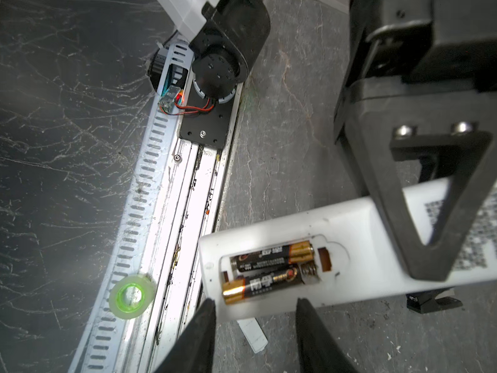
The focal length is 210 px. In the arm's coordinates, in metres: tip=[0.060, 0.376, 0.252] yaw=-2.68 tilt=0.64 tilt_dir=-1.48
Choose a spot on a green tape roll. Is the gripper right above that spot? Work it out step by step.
Green tape roll: at (133, 291)
Spot straight below the gripper: (246, 295)
Offset right in the image ~ -0.106 m
Offset up in the image ~ -0.056 m
Image right, in the arm's axes = (cos(yaw), sin(yaw)) = (cos(-2.68), sin(-2.68)) = (-0.895, -0.445)
Image up, in the arm's axes = (-sin(yaw), cos(yaw)) = (0.445, -0.895)
Move = offset right * image right + offset up * image up = -0.106 * (-0.895, -0.445) + (-0.056) * (0.445, -0.895) = (0.070, 0.097) m
New position = tip + move = (0.060, 0.376) + (0.070, 0.097) = (0.130, 0.473) m
Distance to move = sqrt(0.070**2 + 0.097**2) = 0.120 m
Lined up (within 0.02 m)? 0.120 >= 0.02, so no
